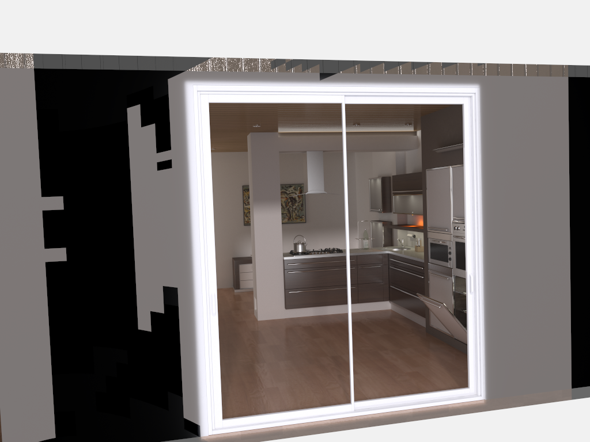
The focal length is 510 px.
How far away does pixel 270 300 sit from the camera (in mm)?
7398

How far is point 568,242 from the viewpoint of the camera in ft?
14.5

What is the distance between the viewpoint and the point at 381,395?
176 inches

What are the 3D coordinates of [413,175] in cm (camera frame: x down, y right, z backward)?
(-64, 169, -724)

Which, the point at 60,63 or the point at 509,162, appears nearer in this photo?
the point at 60,63

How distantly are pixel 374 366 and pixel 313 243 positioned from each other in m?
5.42

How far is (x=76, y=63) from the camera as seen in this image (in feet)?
11.6

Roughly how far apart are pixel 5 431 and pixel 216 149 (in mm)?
6683

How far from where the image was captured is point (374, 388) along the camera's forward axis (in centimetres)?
464

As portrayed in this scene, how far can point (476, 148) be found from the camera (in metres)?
4.21

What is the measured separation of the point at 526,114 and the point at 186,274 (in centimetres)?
306

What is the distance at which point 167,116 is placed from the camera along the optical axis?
12.0 feet

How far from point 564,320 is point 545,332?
21 centimetres

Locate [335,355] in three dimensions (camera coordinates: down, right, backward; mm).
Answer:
(1486, 440, -5618)

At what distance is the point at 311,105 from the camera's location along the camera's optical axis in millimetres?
5278

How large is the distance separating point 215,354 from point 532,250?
2.76 m

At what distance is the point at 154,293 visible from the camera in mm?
3701

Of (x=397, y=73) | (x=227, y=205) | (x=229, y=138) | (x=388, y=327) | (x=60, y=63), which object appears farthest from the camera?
(x=227, y=205)

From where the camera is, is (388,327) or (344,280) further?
(344,280)

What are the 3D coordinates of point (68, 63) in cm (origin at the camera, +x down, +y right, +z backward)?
(-109, -156, -352)

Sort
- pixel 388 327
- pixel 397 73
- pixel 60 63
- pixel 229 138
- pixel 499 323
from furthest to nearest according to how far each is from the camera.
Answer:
pixel 229 138 > pixel 388 327 > pixel 499 323 > pixel 397 73 > pixel 60 63

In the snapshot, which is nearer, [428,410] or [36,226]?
[36,226]

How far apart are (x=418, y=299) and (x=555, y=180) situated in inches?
111
